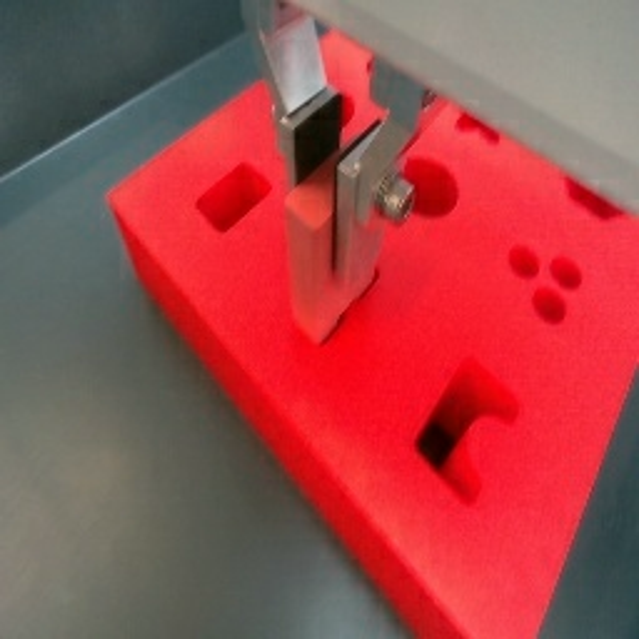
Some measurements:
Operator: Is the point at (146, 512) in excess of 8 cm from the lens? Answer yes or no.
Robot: yes
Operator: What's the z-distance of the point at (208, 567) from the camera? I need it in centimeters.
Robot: 16.9 cm
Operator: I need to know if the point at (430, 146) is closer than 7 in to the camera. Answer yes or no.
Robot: no
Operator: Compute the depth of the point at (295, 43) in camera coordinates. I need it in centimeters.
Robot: 11.9 cm
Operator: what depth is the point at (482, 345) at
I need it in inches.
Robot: 6.5 in
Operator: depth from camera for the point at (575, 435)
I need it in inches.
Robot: 5.9 in
